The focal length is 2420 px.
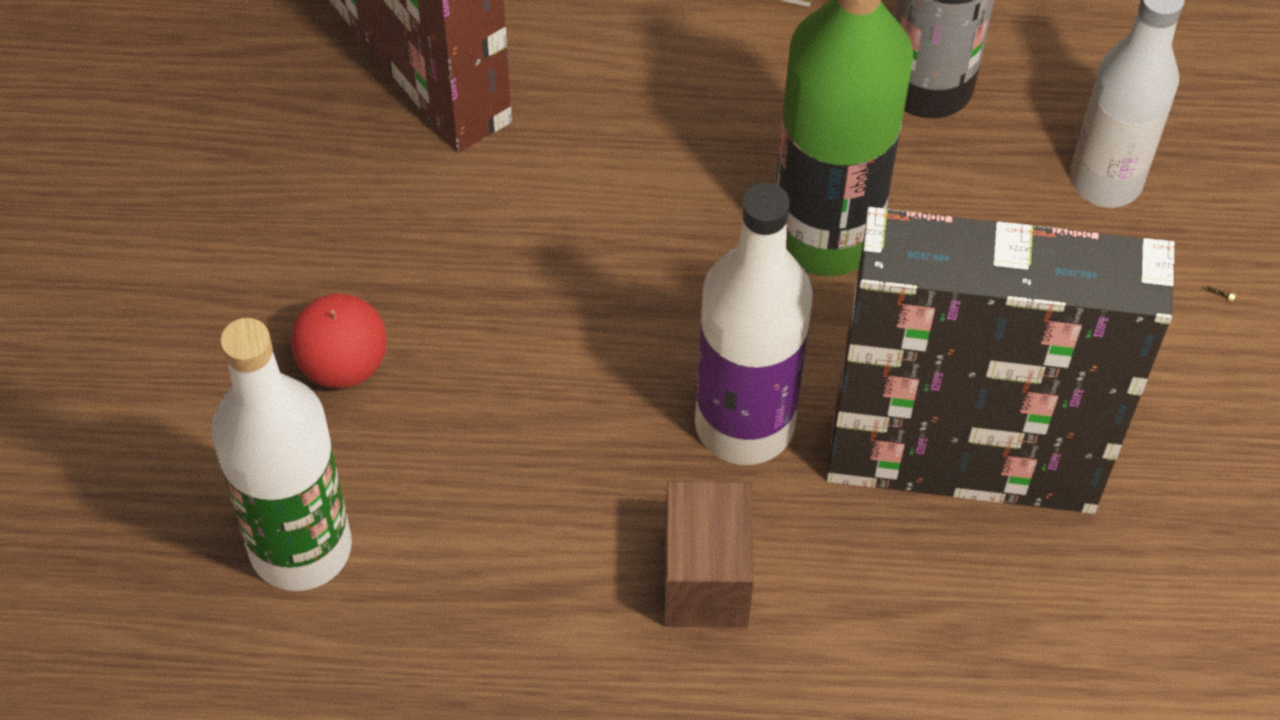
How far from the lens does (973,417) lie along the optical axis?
169.4cm

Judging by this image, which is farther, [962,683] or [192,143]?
[192,143]

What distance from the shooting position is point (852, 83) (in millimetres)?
1688

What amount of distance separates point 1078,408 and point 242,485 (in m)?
0.573

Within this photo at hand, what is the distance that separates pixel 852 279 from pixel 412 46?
39.2cm

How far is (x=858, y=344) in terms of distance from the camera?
162.8cm

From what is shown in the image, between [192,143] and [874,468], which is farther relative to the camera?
[192,143]

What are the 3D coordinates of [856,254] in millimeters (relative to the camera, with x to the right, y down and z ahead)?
(168, -82, 1879)

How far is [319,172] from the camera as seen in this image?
6.374ft

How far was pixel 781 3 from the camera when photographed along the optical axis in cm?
203.1

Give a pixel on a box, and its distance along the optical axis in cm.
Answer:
(996, 358), 162.0 cm

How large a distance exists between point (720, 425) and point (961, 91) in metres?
0.377

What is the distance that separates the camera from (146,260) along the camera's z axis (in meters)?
1.900

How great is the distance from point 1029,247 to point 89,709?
734 mm

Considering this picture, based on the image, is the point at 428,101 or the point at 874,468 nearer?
the point at 874,468

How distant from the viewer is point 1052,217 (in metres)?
1.928

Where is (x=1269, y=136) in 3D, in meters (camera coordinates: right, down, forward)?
(0.513, -0.182, 1.968)

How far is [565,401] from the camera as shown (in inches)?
72.49
